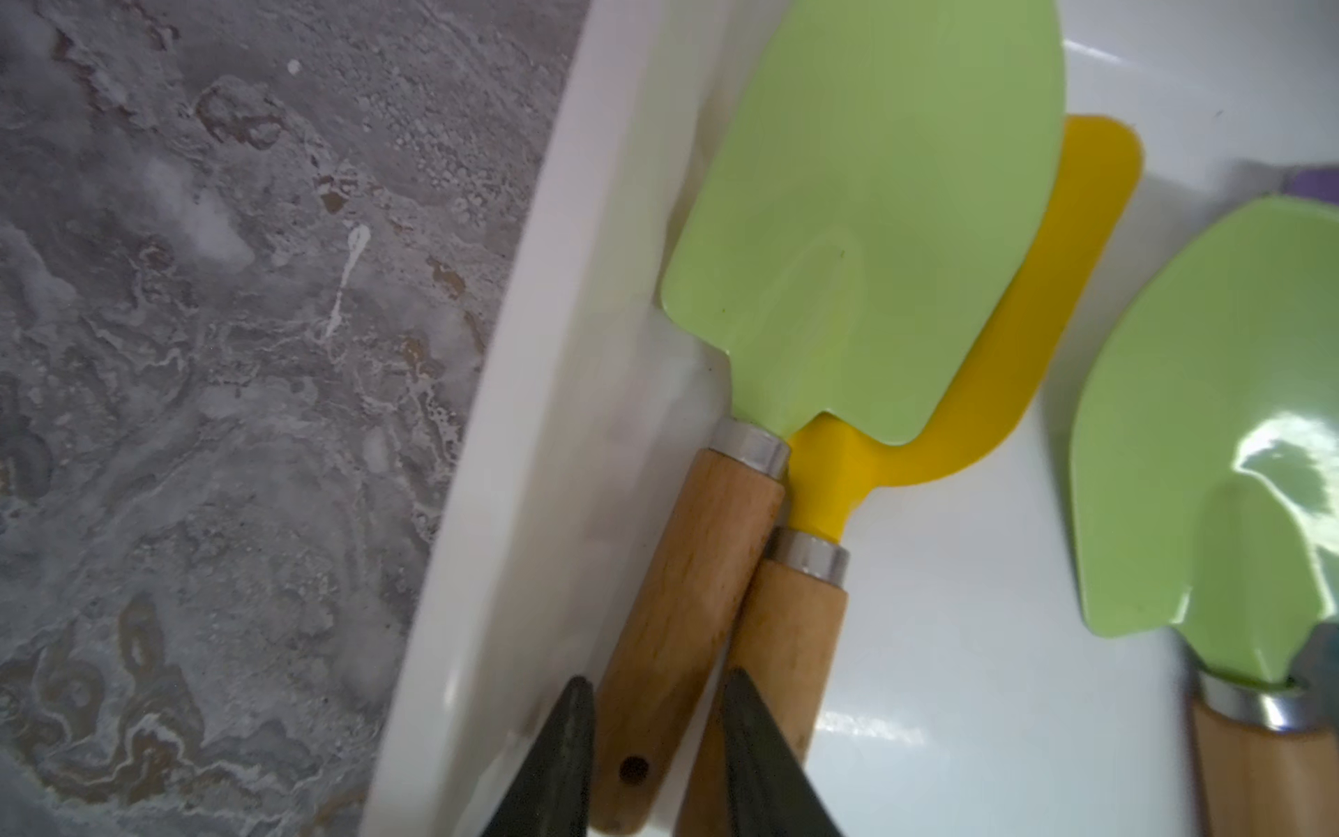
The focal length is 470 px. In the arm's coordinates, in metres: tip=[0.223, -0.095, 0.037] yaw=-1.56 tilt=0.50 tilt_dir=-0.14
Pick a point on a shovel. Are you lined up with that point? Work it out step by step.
Shovel: pixel (1206, 425)
Spot straight below the gripper: (658, 692)
Offset right in the image: about 0.127 m
Offset up in the image: about 0.051 m
Image right, in the arm's axes = (cos(yaw), sin(yaw)) = (cos(-1.56), sin(-1.56)) = (0.011, -1.000)
Image up, in the arm's axes = (-sin(yaw), cos(yaw)) = (1.000, 0.011)
Move = offset right * image right + offset up * image up = 0.127 * (0.011, -1.000) + 0.051 * (1.000, 0.011) = (0.052, -0.126) m
New position = tip + move = (0.223, -0.095) + (0.052, -0.126) = (0.275, -0.221) m
Length of the move = sqrt(0.052^2 + (-0.126)^2) = 0.136 m
Lined up (within 0.02 m)? 0.136 >= 0.02, so no
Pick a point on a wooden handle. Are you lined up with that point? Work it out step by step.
Wooden handle: pixel (727, 507)
Spot straight below the gripper: (658, 692)
Offset right in the image: about 0.014 m
Offset up in the image: about 0.035 m
Image right, in the arm's axes = (cos(yaw), sin(yaw)) = (cos(-1.56), sin(-1.56)) = (0.011, -1.000)
Image up, in the arm's axes = (-sin(yaw), cos(yaw)) = (1.000, 0.011)
Move = offset right * image right + offset up * image up = 0.014 * (0.011, -1.000) + 0.035 * (1.000, 0.011) = (0.035, -0.014) m
New position = tip + move = (0.223, -0.095) + (0.035, -0.014) = (0.258, -0.109) m
Length of the move = sqrt(0.035^2 + (-0.014)^2) = 0.038 m
Lined up (within 0.02 m)? 0.038 >= 0.02, so no
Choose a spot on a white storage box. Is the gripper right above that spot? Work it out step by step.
White storage box: pixel (997, 725)
Spot straight below the gripper: (658, 692)
Offset right in the image: about 0.090 m
Offset up in the image: about -0.022 m
Image right, in the arm's axes = (cos(yaw), sin(yaw)) = (cos(-1.56), sin(-1.56)) = (0.011, -1.000)
Image up, in the arm's axes = (-sin(yaw), cos(yaw)) = (1.000, 0.011)
Move = offset right * image right + offset up * image up = 0.090 * (0.011, -1.000) + (-0.022) * (1.000, 0.011) = (-0.021, -0.090) m
New position = tip + move = (0.223, -0.095) + (-0.021, -0.090) = (0.202, -0.185) m
Length of the move = sqrt((-0.021)^2 + (-0.090)^2) = 0.092 m
Lined up (within 0.02 m)? 0.092 >= 0.02, so no
